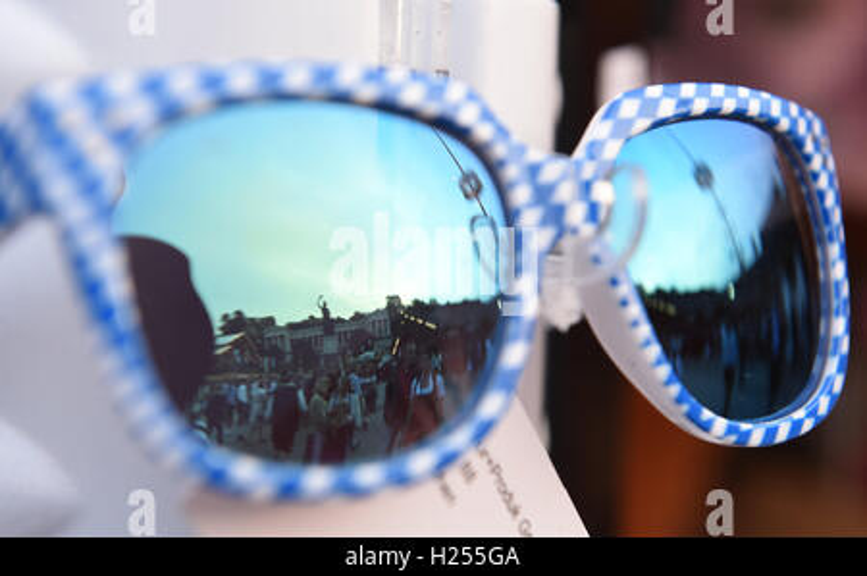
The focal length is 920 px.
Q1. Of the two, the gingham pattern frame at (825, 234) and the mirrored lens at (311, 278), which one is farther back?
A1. the gingham pattern frame

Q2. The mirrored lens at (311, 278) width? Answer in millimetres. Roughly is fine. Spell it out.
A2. fifty-eight millimetres

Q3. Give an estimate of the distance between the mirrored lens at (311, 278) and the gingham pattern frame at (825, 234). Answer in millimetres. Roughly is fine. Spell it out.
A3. eighty-seven millimetres

